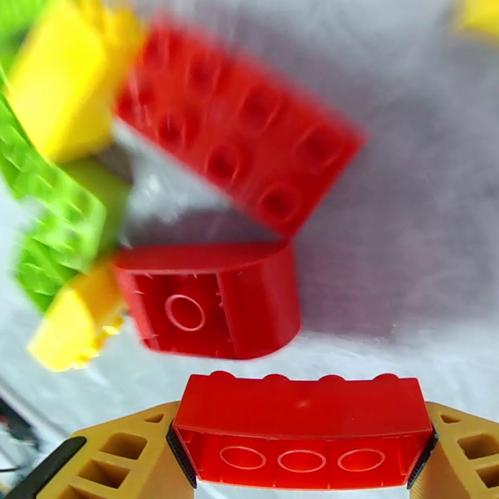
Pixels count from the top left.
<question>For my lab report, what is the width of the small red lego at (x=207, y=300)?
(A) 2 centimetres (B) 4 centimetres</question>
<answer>(B) 4 centimetres</answer>
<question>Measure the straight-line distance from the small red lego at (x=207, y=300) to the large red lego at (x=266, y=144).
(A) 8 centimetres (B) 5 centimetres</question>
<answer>(B) 5 centimetres</answer>
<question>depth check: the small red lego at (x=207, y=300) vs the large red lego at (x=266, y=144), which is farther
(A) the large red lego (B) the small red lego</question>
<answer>(B) the small red lego</answer>
